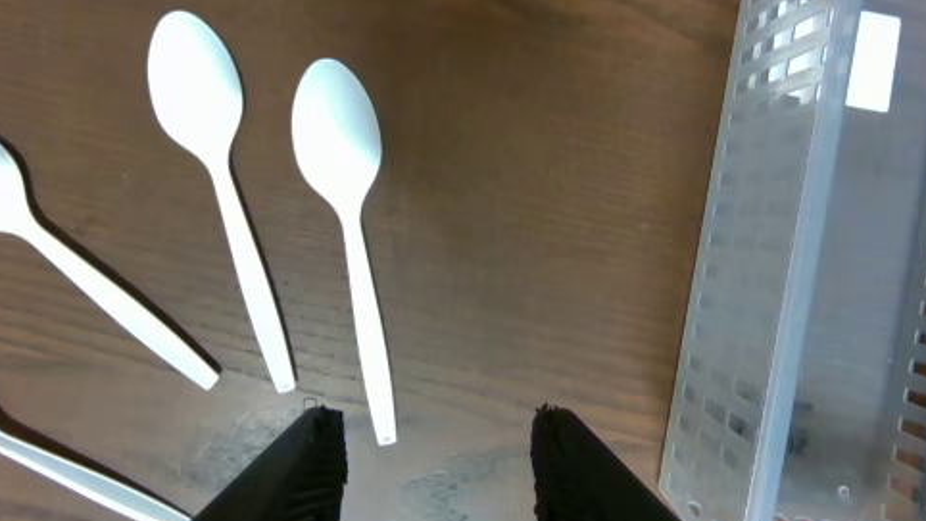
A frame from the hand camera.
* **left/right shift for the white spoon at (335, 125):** 4.1 centimeters left
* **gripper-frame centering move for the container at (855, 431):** 20.2 centimeters right and 14.7 centimeters down
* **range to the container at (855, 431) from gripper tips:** 29.1 centimeters
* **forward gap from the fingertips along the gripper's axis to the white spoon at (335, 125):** 19.2 centimeters
